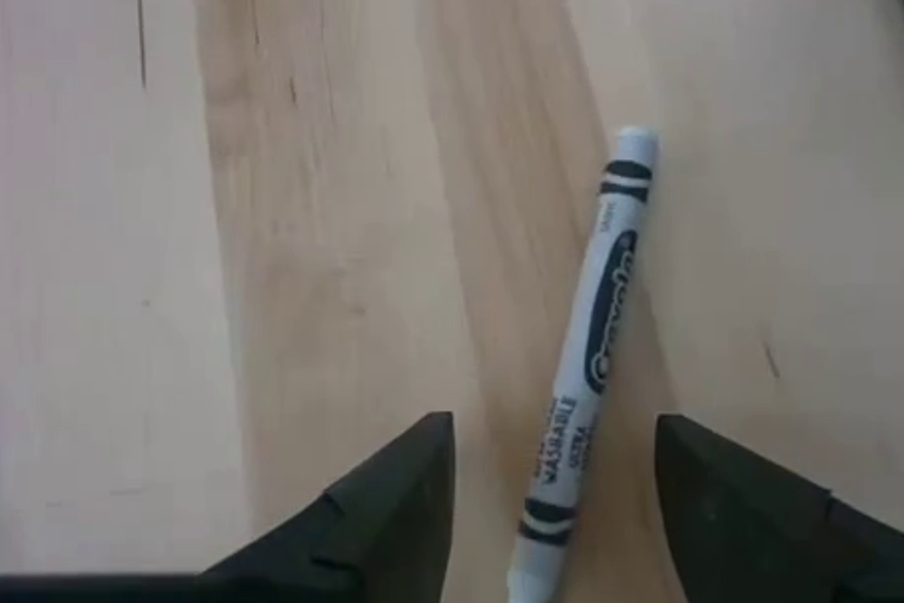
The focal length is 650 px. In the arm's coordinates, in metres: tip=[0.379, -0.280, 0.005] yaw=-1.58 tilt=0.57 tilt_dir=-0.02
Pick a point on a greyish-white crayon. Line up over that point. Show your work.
Greyish-white crayon: pixel (583, 386)
Spot straight below the gripper: (558, 442)
Error right in the image ~ 0.004 m
Error up in the image ~ 0.009 m
Image right, in the arm's axes = (cos(yaw), sin(yaw)) = (cos(-1.58), sin(-1.58)) = (-0.009, -1.000)
Image up, in the arm's axes = (-sin(yaw), cos(yaw)) = (1.000, -0.009)
Move = error right * image right + error up * image up = 0.004 * (-0.009, -1.000) + 0.009 * (1.000, -0.009) = (0.009, -0.004) m
New position = tip + move = (0.379, -0.280) + (0.009, -0.004) = (0.388, -0.284) m
Distance to move = sqrt(0.009**2 + (-0.004)**2) = 0.010 m
Lined up before the move (within 0.02 m)? 0.010 < 0.02, so yes
